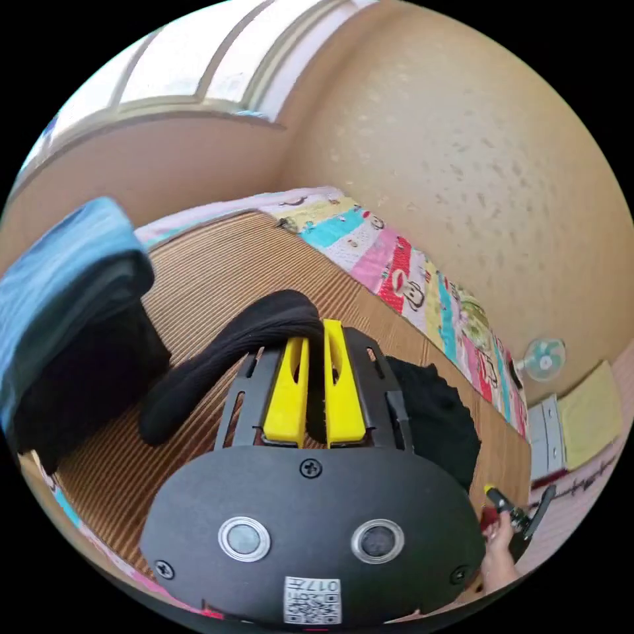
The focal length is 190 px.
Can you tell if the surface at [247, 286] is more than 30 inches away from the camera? No.
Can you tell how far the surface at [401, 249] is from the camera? Roughly 101.2 centimeters.
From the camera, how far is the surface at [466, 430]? It's 42.9 centimeters away.
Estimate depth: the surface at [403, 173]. Approximately 89.3 centimeters.
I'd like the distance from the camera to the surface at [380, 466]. Roughly 4.6 centimeters.
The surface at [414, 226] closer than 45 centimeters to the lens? No.
